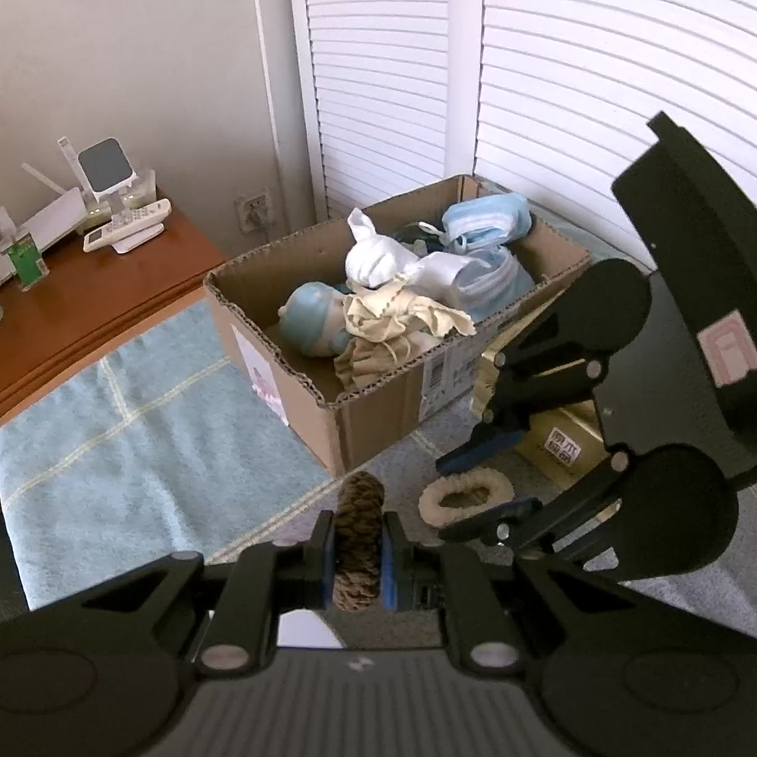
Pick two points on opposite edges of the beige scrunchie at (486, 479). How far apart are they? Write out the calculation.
Real size ≈ 5.1 cm
Edges: (419, 511), (506, 477)
Apparent size = √((506 − 419)² + (511 − 477)²) = 93 px
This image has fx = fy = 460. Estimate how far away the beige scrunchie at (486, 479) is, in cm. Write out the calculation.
Distance from the camera = focal length × real size / apparent size = 460 × 5.1 / 93 = 25.2 cm
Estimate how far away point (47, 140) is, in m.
0.528
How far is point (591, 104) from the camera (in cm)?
32.5
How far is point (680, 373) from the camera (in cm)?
12.5
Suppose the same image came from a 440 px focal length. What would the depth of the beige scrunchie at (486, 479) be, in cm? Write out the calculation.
Distance from the camera = focal length × real size / apparent size = 440 × 5.1 / 93 = 24.1 cm
